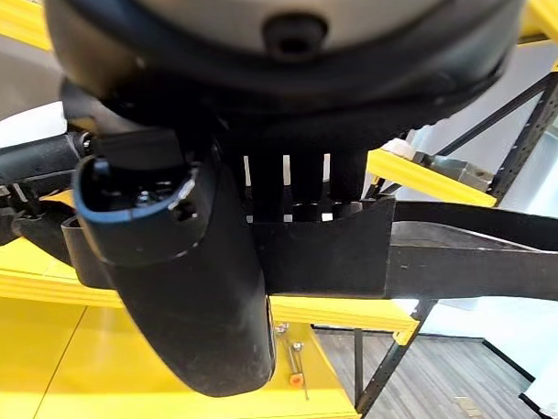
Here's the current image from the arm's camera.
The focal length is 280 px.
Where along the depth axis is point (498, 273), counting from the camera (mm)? That's 96 mm.
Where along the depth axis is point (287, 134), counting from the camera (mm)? That's 62 mm.
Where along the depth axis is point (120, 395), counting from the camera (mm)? That's 666 mm.
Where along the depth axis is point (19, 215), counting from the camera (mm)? That's 205 mm.
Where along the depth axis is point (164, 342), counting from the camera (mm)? That's 68 mm.
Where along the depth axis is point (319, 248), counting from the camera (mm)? That's 78 mm.
